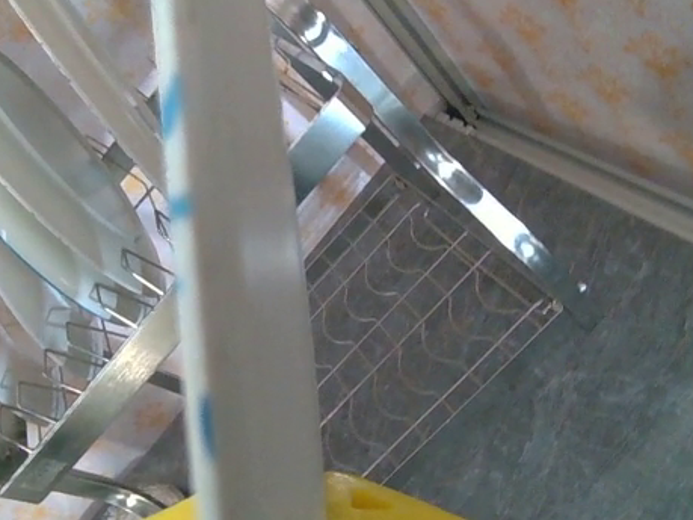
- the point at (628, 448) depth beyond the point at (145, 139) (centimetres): 19.8
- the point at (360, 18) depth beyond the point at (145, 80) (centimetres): 9.6
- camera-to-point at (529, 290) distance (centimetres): 57.9
